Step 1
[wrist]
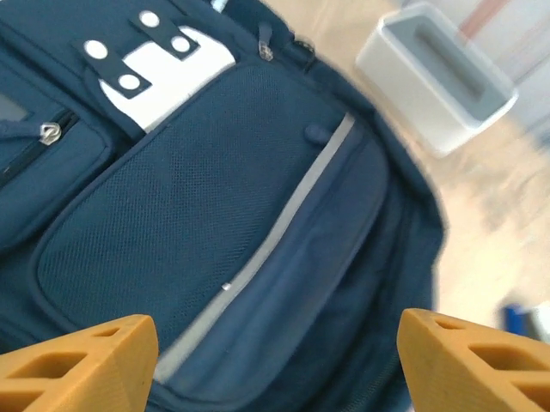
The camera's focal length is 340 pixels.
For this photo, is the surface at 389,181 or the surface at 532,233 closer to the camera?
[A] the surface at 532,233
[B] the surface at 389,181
[B]
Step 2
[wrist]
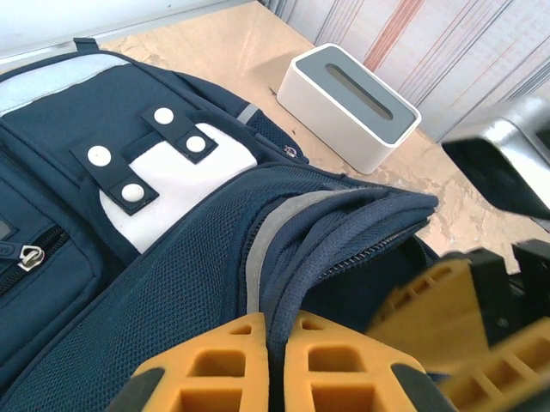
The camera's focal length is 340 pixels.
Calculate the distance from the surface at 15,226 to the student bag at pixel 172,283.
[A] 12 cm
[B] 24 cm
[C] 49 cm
[A]
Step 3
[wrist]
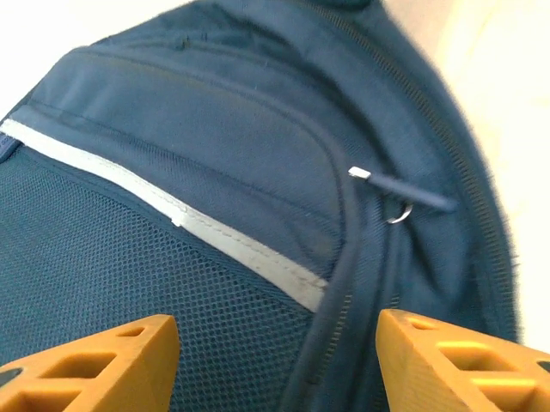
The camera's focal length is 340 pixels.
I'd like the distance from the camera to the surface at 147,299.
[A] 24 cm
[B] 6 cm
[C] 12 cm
[C]
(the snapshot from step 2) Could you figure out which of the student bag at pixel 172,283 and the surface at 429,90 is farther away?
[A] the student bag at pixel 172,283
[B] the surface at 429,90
[B]
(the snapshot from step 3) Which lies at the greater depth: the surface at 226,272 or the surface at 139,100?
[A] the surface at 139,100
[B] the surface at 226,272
[A]
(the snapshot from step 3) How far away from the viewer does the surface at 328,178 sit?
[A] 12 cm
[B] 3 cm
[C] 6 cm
[A]
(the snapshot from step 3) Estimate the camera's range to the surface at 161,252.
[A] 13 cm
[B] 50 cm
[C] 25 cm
[A]
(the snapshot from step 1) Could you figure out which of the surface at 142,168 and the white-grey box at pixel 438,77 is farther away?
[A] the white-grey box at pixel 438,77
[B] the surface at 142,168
[A]
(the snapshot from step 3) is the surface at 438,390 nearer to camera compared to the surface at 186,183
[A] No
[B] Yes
[B]
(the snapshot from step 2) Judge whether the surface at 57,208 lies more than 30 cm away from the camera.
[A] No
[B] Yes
[A]
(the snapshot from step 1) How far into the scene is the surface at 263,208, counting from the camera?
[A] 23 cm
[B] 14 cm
[A]
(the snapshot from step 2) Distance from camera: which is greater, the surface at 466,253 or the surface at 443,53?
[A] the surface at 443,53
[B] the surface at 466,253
[A]
